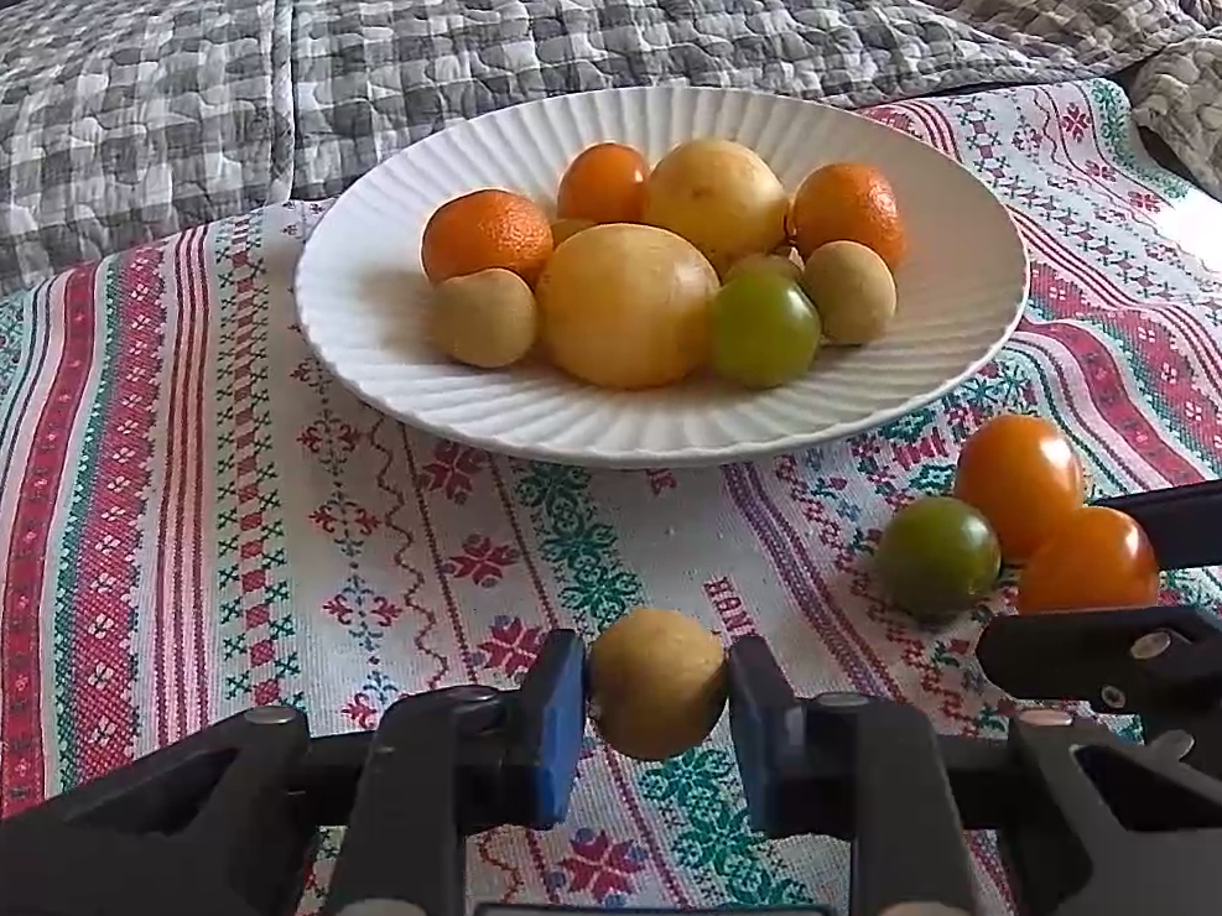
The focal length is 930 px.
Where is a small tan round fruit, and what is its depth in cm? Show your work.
Location: (658, 666)
Edges: (657, 608), (657, 759)
Span in the image = 759 - 608 = 151 px
Real span ≈ 2.5 cm
Distance from the camera = focal length × real span / span in the image = 930 × 2.5 / 151 = 15.4 cm
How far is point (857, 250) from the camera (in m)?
0.235
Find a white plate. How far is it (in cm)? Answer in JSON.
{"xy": [961, 286], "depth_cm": 24.5}
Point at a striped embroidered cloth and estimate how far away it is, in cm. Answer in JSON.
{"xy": [94, 515], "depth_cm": 22.0}
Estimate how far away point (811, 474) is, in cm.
23.5
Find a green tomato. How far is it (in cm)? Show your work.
Location: (760, 319)
Edges: (765, 272), (765, 388)
Span in the image = 388 - 272 = 116 px
Real span ≈ 2.9 cm
Distance from the camera = focal length × real span / span in the image = 930 × 2.9 / 116 = 23.2 cm
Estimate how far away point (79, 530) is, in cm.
21.5
